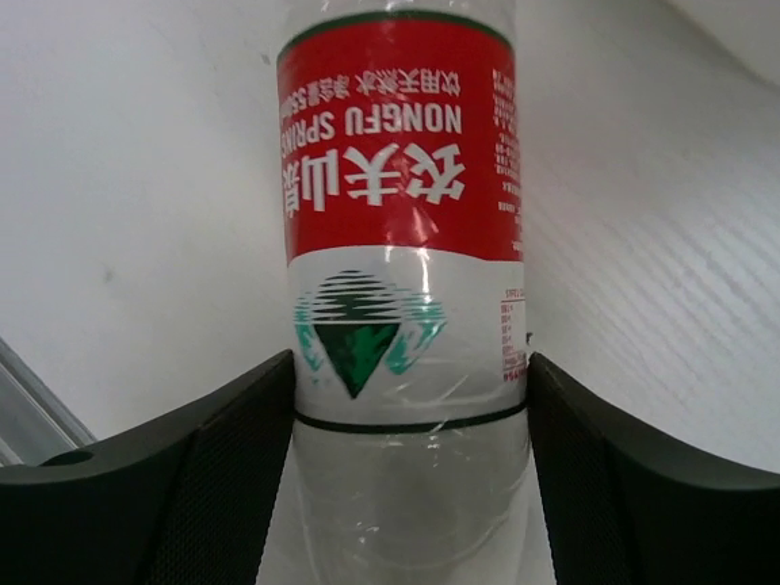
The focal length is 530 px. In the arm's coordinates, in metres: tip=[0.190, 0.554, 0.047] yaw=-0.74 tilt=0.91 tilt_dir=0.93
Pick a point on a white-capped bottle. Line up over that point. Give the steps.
White-capped bottle: pixel (396, 65)
Going straight down, the gripper lands at: (411, 366)
Error right in the picture ~ 0.002 m
Error up in the picture ~ 0.068 m
Picture right, in the arm's axes = (cos(yaw), sin(yaw)) = (cos(-0.74), sin(-0.74)) = (0.738, -0.674)
Picture up, in the arm's axes = (-sin(yaw), cos(yaw)) = (0.674, 0.738)
Move = error right * picture right + error up * picture up = 0.002 * (0.738, -0.674) + 0.068 * (0.674, 0.738) = (0.047, 0.049) m
New position = tip + move = (0.190, 0.554) + (0.047, 0.049) = (0.237, 0.603) m
Length of the move = sqrt(0.047**2 + 0.049**2) = 0.068 m
Lined up before moving (within 0.02 m)? 0.068 >= 0.02, so no
